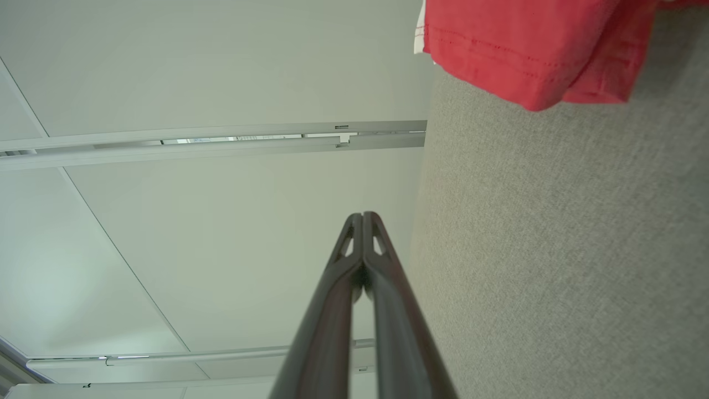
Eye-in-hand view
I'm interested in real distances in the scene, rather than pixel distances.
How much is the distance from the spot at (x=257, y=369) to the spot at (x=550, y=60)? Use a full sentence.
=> The Euclidean distance from the spot at (x=257, y=369) to the spot at (x=550, y=60) measures 153.6 cm.
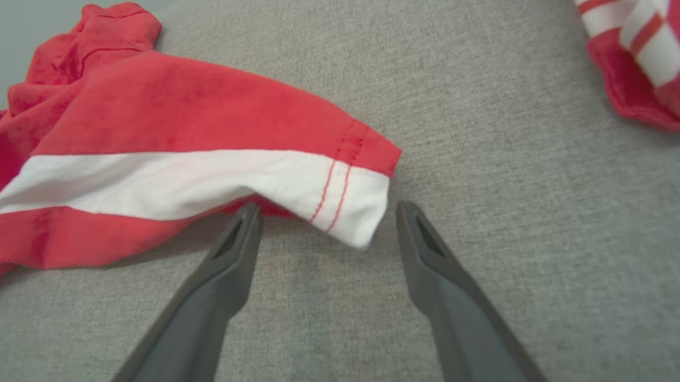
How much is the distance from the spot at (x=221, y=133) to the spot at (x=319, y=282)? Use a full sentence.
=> The Euclidean distance from the spot at (x=221, y=133) to the spot at (x=319, y=282) measures 6.5 cm.
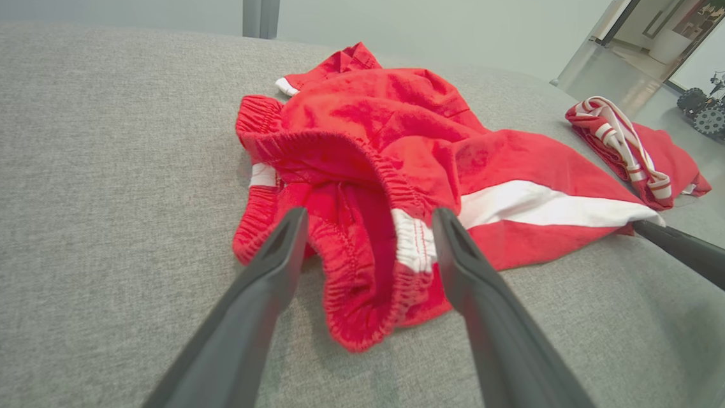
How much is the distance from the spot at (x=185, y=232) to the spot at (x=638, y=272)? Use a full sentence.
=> The Euclidean distance from the spot at (x=185, y=232) to the spot at (x=638, y=272) measures 32.6 cm.
